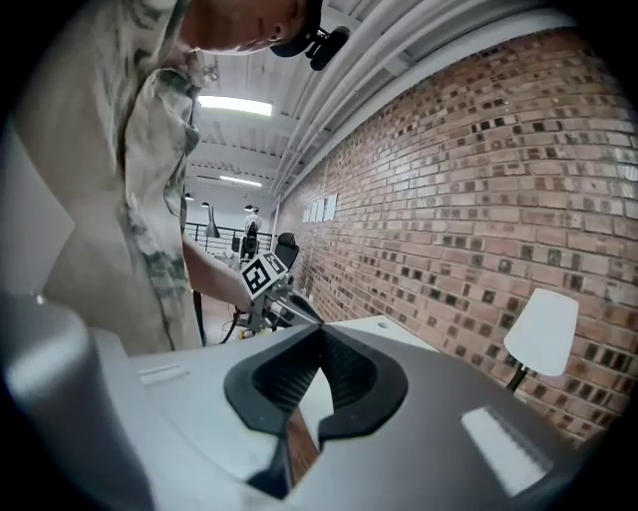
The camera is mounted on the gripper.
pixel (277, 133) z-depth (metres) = 2.00
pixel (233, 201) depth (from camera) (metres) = 4.14
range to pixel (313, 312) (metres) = 0.28
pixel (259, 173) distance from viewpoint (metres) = 3.91
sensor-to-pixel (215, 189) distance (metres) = 3.84
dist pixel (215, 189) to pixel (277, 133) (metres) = 3.09
